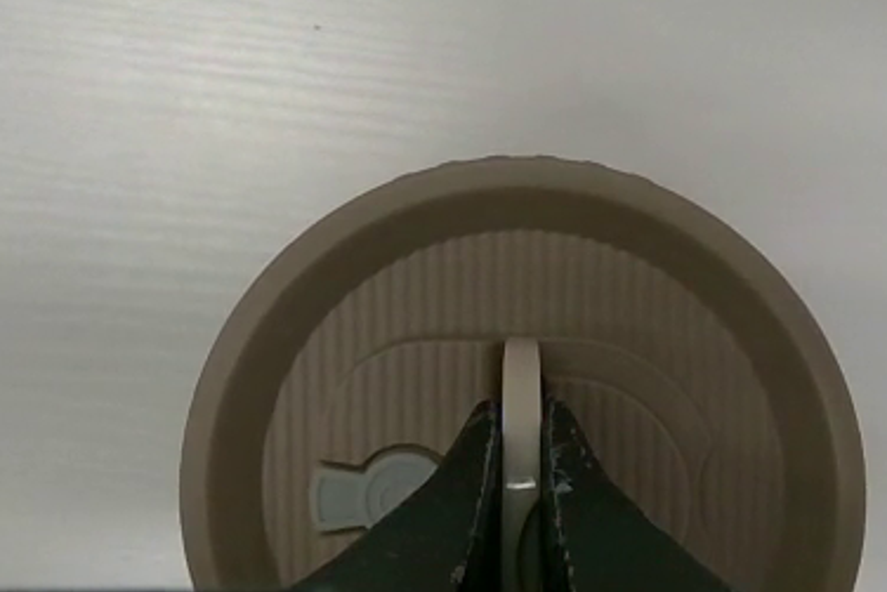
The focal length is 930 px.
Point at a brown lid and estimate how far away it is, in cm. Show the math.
Position in the image: (357, 357)
Edge pixels: (205, 367), (846, 391)
Apparent size = √((846 − 205)² + (391 − 367)²) = 641 px
True size ≈ 10.4 cm
Depth = focal length × true size / apparent size = 930 × 10.4 / 641 = 15.1 cm
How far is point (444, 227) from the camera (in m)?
0.151
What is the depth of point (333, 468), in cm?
15.2
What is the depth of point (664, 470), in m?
0.150
